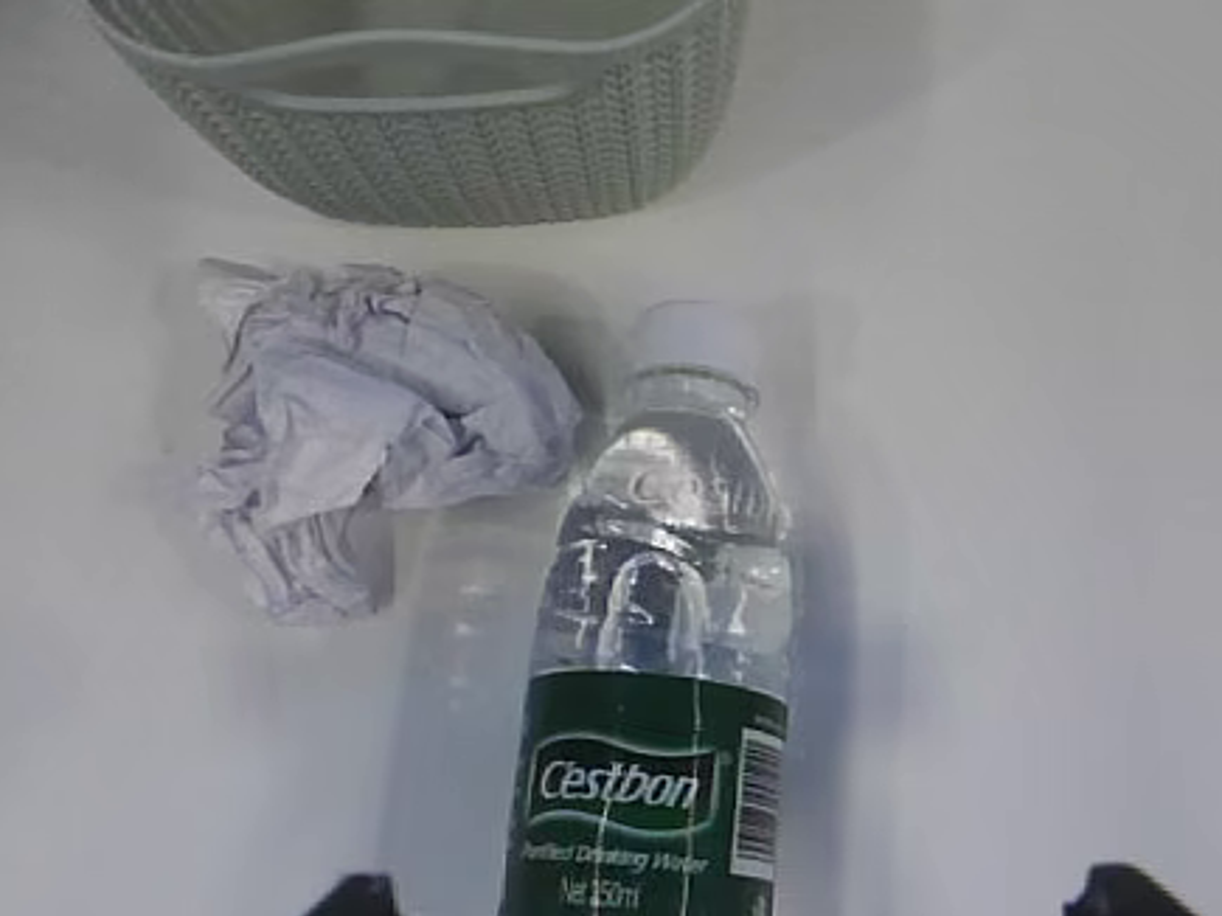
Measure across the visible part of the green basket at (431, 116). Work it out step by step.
Actual size ≈ 12.6 cm
Edge pixels: (178, 113), (723, 113)
Size in pixels = 723 − 178 = 545 px
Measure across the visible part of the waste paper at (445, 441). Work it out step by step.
Actual size ≈ 8.7 cm
Edge pixels: (217, 441), (577, 441)
Size in pixels = 577 − 217 = 360 px
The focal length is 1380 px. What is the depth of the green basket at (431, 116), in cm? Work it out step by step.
Depth = focal length × actual size ÷ size in pixels = 1380 × 12.6 ÷ 545 = 31.9 cm
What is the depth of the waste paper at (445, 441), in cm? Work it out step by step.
Depth = focal length × actual size ÷ size in pixels = 1380 × 8.7 ÷ 360 = 33.3 cm
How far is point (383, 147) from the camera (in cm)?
31.9
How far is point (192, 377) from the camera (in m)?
0.372
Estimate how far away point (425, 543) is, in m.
0.359
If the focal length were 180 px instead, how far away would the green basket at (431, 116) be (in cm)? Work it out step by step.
Depth = focal length × actual size ÷ size in pixels = 180 × 12.6 ÷ 545 = 4.2 cm
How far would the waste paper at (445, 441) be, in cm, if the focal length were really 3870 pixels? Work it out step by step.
Depth = focal length × actual size ÷ size in pixels = 3870 × 8.7 ÷ 360 = 93.5 cm
